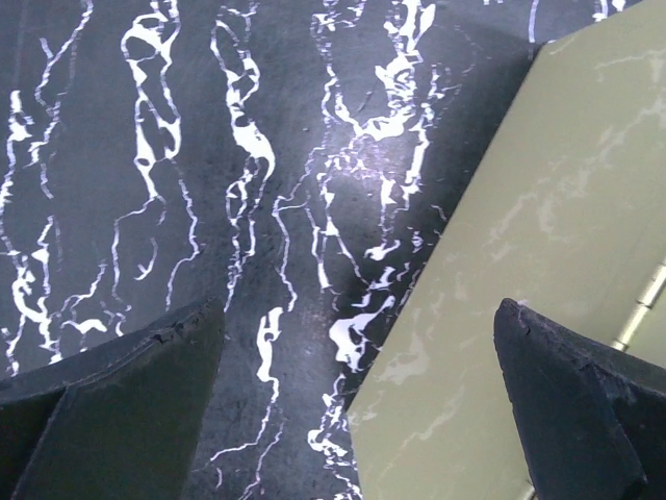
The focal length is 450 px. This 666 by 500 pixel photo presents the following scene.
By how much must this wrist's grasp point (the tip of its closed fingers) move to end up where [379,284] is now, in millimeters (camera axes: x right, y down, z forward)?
(22, 4, 145)

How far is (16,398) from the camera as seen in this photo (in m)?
0.068

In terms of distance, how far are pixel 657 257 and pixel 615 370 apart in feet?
0.185

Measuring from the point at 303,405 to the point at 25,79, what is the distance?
253 millimetres

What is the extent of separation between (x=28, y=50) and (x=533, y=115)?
10.86 inches

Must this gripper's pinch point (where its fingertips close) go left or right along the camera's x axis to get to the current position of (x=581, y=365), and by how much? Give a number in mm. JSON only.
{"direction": "right", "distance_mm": 44}

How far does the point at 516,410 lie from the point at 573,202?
8.0 centimetres

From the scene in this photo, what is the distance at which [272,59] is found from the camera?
0.263 meters

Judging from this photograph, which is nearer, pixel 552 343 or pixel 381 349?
pixel 552 343

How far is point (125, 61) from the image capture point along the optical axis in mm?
258

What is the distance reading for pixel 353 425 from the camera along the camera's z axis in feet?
0.941

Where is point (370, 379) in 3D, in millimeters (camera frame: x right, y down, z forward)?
(26, 86, 296)

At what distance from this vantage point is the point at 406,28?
265mm

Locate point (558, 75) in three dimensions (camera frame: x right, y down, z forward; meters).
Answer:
(0.119, -0.092, 0.228)

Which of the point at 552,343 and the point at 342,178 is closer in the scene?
the point at 552,343

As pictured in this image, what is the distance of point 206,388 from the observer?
0.135 m

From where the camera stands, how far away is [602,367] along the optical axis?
85 millimetres

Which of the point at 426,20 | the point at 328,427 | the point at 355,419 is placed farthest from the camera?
the point at 328,427

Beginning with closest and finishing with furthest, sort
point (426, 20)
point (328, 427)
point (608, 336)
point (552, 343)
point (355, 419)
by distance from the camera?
point (552, 343), point (608, 336), point (426, 20), point (355, 419), point (328, 427)

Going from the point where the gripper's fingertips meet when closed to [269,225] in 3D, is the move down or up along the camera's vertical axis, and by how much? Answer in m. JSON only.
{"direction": "up", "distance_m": 0.034}

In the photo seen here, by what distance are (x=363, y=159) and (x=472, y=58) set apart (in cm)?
9.1

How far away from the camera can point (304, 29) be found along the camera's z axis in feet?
0.856

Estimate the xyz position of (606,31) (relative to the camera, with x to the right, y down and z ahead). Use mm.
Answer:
(127, -101, 199)

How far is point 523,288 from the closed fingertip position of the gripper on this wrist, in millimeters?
67

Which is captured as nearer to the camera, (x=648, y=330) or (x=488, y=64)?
(x=648, y=330)

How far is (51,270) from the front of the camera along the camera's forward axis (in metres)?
0.278

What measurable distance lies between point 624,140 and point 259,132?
7.55 inches
